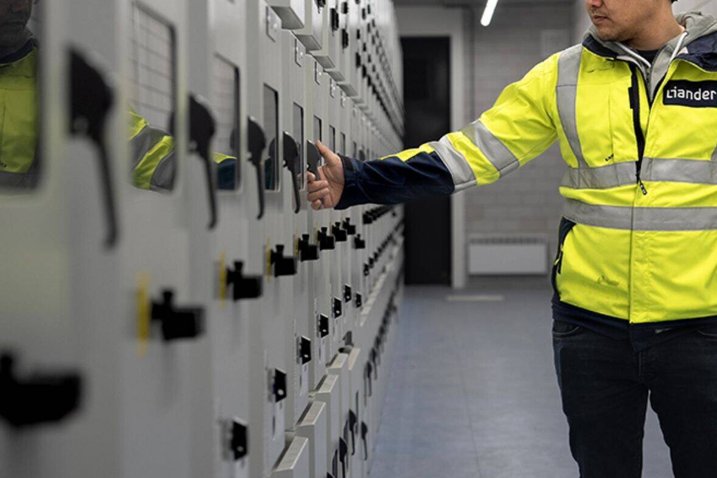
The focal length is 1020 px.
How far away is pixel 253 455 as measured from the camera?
1.64 m

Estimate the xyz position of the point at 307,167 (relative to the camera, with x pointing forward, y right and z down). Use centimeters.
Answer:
(225, -11, -16)

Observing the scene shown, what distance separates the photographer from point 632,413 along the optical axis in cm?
222

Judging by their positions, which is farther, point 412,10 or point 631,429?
point 412,10

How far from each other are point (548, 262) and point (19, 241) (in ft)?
37.1

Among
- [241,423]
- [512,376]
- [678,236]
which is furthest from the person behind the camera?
[512,376]

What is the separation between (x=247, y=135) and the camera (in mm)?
1514

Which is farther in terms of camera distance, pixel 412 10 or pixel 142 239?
pixel 412 10

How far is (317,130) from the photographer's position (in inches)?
96.8

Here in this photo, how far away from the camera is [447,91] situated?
11.9 meters

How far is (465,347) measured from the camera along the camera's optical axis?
7.46 meters

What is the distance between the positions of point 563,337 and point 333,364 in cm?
86

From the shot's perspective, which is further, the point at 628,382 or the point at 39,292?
the point at 628,382

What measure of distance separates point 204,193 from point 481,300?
31.1 feet

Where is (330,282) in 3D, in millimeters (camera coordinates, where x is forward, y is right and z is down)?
(2760, -75, 116)

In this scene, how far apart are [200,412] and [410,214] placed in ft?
35.4

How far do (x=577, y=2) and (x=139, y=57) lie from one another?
998 centimetres

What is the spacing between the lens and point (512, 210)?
39.5 ft

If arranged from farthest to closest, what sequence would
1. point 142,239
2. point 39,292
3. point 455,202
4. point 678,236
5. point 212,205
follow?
point 455,202
point 678,236
point 212,205
point 142,239
point 39,292

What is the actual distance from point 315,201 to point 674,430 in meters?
0.92

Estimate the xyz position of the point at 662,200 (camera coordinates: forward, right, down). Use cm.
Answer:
(211, 64, -8)

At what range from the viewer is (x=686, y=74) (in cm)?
214

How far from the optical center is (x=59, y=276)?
0.83 metres
